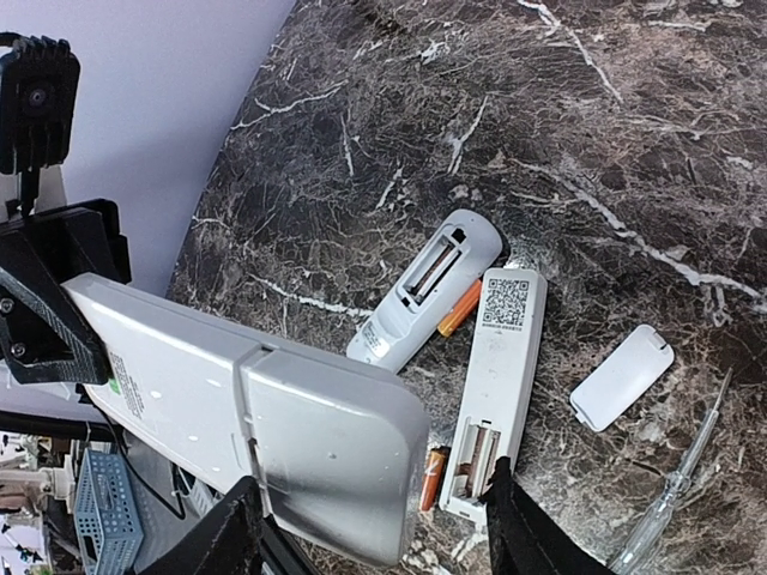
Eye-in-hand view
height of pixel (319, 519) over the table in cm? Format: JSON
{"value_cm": 16.6}
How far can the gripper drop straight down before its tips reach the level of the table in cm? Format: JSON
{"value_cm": 15.5}
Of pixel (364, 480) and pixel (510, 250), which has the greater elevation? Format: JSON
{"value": "pixel (364, 480)"}
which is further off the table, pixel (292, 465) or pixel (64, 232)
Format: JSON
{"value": "pixel (64, 232)"}
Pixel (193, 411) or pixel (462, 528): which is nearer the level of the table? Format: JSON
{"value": "pixel (462, 528)"}
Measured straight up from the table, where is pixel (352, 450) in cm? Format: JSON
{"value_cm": 17.5}
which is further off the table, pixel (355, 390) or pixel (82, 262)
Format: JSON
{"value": "pixel (82, 262)"}
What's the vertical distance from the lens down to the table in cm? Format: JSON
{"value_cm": 23.3}
